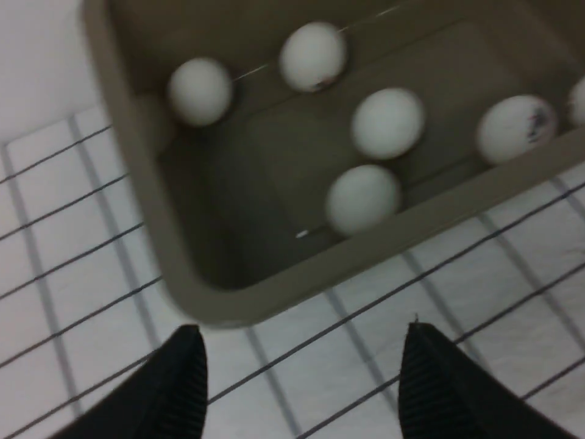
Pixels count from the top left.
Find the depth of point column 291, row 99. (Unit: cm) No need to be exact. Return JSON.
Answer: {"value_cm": 37}
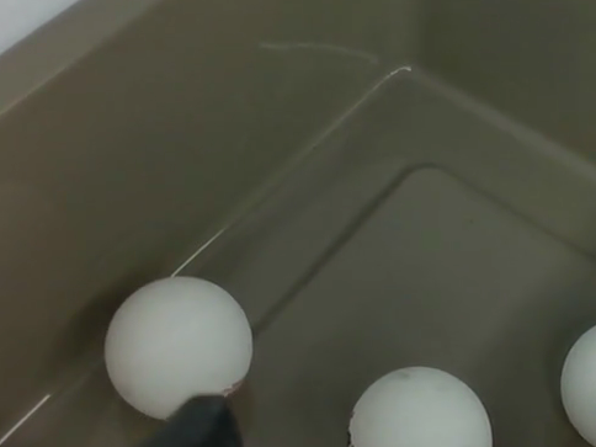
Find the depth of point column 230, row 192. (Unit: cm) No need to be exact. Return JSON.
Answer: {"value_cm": 37}
